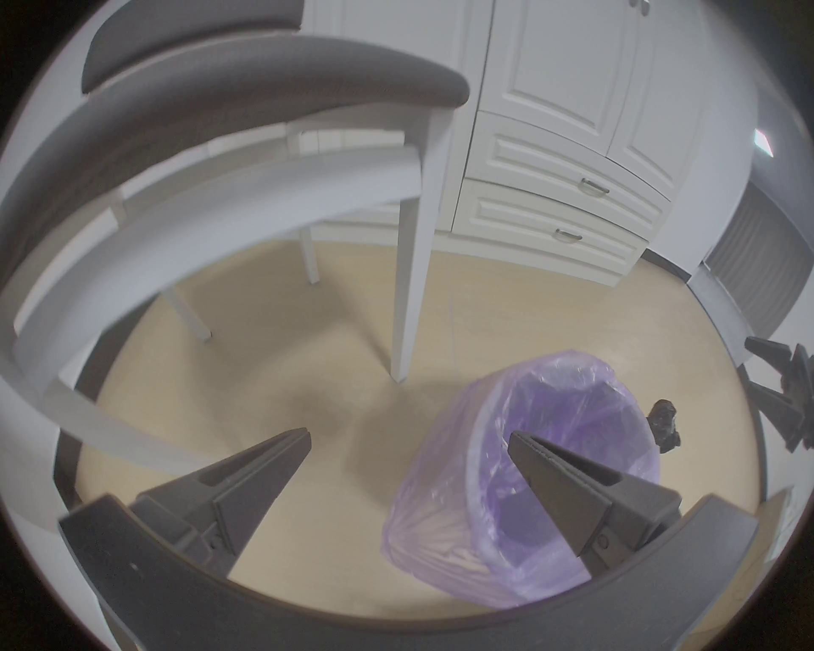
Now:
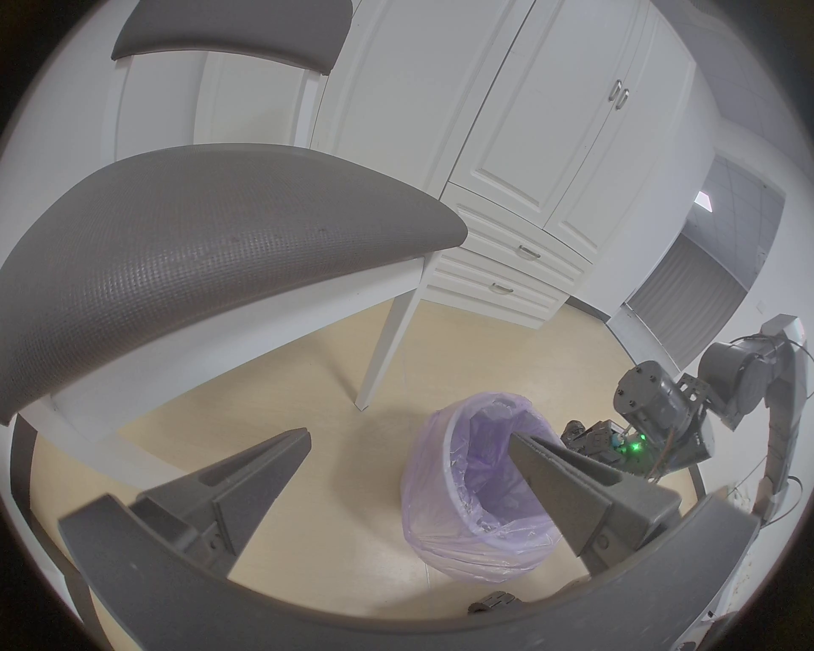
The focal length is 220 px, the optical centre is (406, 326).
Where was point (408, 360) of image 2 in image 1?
[457, 323]
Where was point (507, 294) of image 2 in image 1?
[575, 242]
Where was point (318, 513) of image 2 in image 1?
[339, 498]
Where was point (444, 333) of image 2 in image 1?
[502, 292]
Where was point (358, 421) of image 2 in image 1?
[394, 395]
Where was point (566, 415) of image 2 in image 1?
[652, 392]
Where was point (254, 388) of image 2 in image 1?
[284, 362]
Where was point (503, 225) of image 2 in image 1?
[558, 154]
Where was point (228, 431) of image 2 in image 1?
[255, 406]
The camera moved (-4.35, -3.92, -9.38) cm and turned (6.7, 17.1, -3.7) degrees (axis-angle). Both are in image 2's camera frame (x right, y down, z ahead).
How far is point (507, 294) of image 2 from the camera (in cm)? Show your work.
Same point in image 1: (575, 242)
Lens distortion: too large to triangulate
Depth by eye ≈ 89.2 cm
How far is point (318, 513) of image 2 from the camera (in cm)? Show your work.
Same point in image 1: (339, 498)
Lens distortion: too large to triangulate
Depth by eye ≈ 30.2 cm
